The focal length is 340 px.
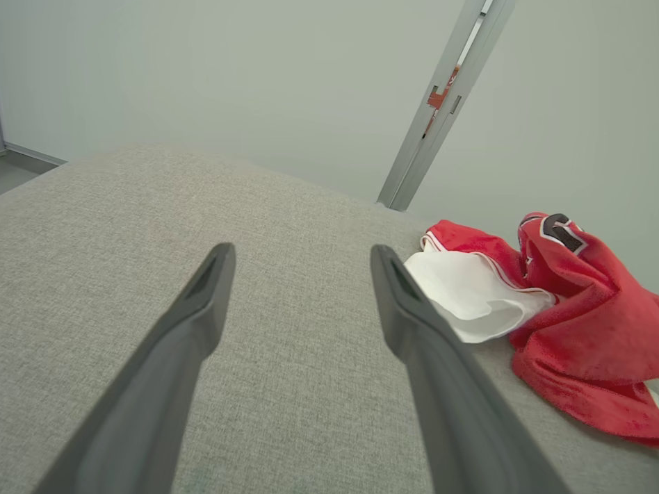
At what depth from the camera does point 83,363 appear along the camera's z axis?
6.78 inches

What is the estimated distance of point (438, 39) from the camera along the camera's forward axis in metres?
0.617

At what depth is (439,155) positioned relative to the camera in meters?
0.731

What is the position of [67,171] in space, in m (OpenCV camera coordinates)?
(-0.274, -0.079, 0.321)

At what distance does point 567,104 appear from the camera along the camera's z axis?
66.1 centimetres

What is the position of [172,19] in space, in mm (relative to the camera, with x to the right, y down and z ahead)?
(-309, -451, 616)

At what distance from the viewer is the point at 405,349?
8.2 centimetres

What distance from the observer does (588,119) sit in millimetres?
674

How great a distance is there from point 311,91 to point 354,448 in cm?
64.9

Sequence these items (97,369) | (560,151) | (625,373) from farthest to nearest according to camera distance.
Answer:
(560,151) → (625,373) → (97,369)

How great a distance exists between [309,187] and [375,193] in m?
0.379

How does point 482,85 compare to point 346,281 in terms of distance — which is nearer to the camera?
point 346,281

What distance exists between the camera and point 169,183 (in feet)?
1.112

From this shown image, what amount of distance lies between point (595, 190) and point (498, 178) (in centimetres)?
19.9

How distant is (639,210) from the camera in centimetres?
76.3

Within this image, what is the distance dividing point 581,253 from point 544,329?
0.059 m

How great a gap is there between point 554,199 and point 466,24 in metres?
0.409

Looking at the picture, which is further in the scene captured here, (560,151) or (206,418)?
(560,151)

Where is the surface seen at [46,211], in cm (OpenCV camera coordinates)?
(-23.8, -3.0, 25.6)

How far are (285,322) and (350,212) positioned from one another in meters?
0.201

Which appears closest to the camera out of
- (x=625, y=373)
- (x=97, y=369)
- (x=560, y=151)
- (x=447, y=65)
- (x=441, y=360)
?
(x=441, y=360)

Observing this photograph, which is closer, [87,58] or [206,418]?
[206,418]

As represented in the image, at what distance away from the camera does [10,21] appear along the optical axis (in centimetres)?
62.4
